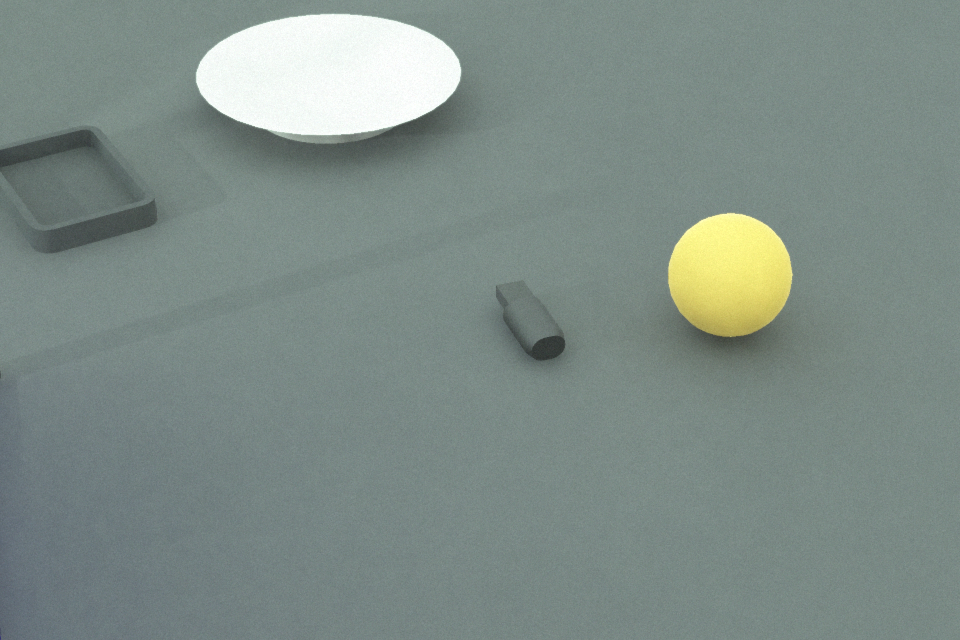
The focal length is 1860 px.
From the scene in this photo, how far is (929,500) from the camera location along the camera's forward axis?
29.16 inches

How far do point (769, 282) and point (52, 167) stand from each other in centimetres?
37.6

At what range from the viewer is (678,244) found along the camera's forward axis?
821 millimetres

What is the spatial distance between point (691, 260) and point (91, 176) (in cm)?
32.0

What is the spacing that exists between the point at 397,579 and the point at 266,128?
323mm

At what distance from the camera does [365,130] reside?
94.4cm

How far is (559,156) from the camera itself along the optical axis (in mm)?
966

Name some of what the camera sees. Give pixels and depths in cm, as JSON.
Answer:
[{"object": "plug", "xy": [530, 321], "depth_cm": 81.6}, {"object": "tray", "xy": [72, 190], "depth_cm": 92.6}]

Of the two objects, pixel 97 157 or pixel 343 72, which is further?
pixel 343 72

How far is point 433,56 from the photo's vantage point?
1022 mm

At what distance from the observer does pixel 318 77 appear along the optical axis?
1028 mm

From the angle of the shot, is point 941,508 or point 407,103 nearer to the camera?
point 941,508

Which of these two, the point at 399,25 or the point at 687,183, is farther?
the point at 399,25

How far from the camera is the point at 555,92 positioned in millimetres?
1025

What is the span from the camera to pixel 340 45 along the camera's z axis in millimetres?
1046

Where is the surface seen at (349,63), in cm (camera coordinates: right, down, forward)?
(-7.3, -14.3, 104.0)

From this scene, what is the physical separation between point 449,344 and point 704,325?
0.370ft

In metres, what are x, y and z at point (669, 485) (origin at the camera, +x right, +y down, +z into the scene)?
(0.076, 0.066, 0.747)
